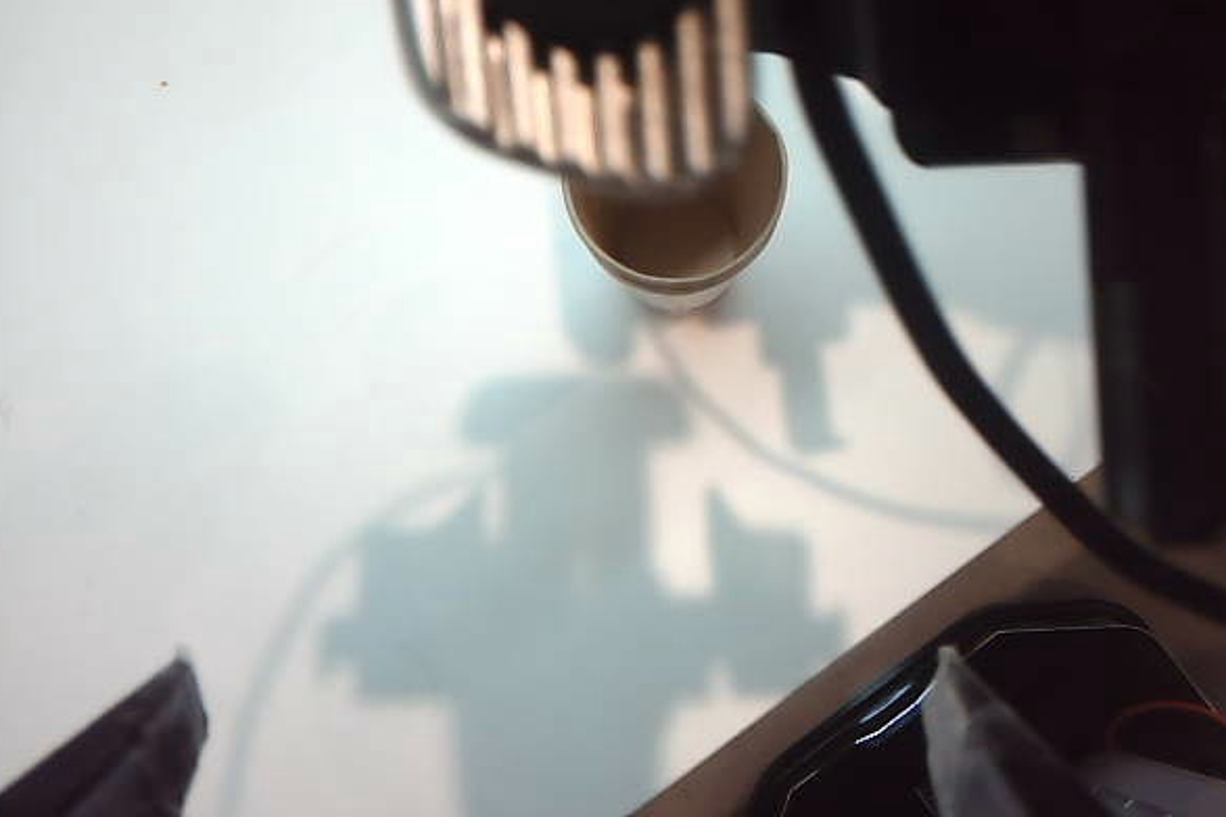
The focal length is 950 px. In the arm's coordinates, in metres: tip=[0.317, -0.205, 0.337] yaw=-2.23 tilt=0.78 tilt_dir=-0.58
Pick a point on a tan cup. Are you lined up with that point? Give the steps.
Tan cup: at (675, 251)
Where the gripper would land if lowered vertically: (682, 613)
Offset right in the picture ≈ -0.004 m
Offset up in the picture ≈ 0.149 m
Picture right, in the arm's axes = (cos(yaw), sin(yaw)) = (cos(-2.23), sin(-2.23)) = (-0.612, -0.790)
Picture up, in the arm's axes = (-sin(yaw), cos(yaw)) = (0.790, -0.612)
Move = offset right × picture right + offset up × picture up = -0.004 × (-0.612, -0.790) + 0.149 × (0.790, -0.612) = (0.120, -0.088) m
Goal = tip + move = (0.317, -0.205) + (0.120, -0.088) = (0.437, -0.293) m
Length of the move = √(0.120² + (-0.088)²) = 0.149 m
Lined up (within 0.02 m)? 0.149 ≥ 0.02, so no
